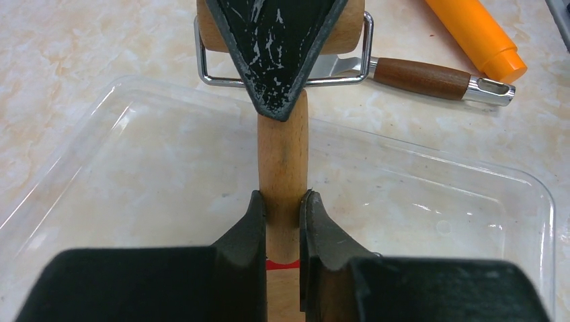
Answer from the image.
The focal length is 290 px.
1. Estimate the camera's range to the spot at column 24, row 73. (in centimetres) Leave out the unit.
33.0
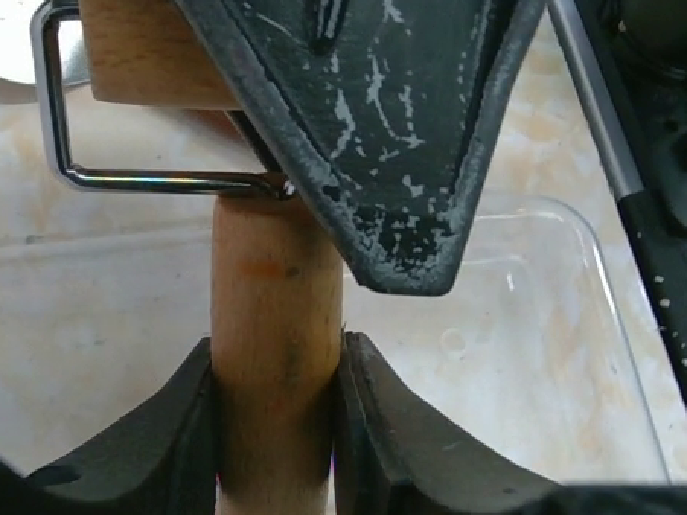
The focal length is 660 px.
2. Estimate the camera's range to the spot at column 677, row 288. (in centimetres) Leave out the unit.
28.3
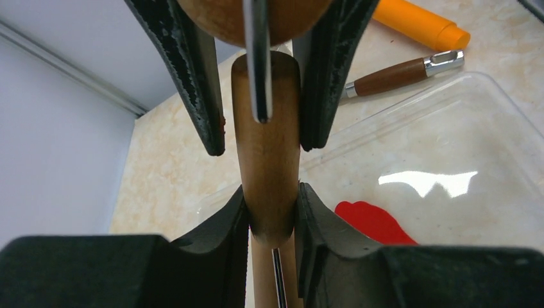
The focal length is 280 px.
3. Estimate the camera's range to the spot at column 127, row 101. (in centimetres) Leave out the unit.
71.1
